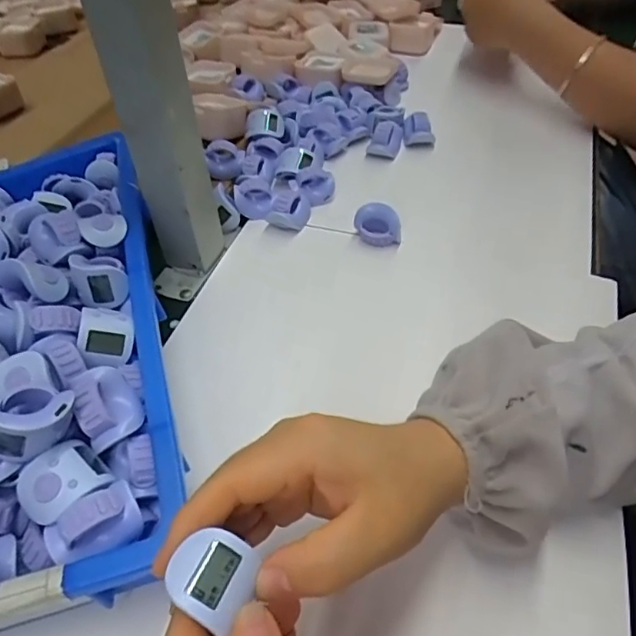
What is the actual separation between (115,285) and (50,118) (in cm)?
38.1

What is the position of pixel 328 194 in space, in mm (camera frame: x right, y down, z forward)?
(10, -113, 509)

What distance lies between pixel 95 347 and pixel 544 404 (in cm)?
24.3

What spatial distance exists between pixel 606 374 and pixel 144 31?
325 millimetres

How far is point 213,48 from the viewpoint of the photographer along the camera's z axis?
2.260 ft

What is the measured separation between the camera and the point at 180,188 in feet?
1.319

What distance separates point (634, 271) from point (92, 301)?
0.689 meters

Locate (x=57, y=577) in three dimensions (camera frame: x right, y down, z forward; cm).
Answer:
(-11.0, 11.0, 23.9)

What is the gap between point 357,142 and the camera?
1.914 feet

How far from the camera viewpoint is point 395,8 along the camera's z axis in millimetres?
782

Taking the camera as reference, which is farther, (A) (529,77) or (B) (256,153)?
(A) (529,77)

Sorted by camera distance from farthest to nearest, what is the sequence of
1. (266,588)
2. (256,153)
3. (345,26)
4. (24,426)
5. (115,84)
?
(345,26) > (256,153) > (115,84) > (24,426) > (266,588)

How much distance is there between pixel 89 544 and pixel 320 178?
35.8 centimetres

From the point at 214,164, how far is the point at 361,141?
0.159 metres

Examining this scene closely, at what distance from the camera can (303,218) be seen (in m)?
0.499

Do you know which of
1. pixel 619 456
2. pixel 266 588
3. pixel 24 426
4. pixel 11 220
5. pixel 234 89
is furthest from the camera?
pixel 234 89

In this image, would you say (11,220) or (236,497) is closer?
(236,497)

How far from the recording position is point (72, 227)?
0.371m

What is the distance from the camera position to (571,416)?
26.8 centimetres

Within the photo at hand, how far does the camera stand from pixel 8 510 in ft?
0.891

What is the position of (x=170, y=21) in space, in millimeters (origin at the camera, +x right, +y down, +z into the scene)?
(-93, -186, 346)

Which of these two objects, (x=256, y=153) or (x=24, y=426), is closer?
(x=24, y=426)

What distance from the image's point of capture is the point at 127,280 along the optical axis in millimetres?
356
